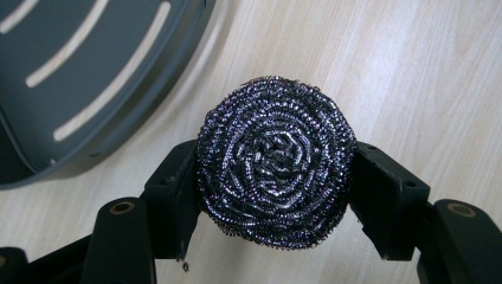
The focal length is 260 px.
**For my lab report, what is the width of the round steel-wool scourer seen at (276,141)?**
5.3 cm.

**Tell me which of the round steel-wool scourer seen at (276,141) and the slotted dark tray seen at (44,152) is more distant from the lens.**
The slotted dark tray.

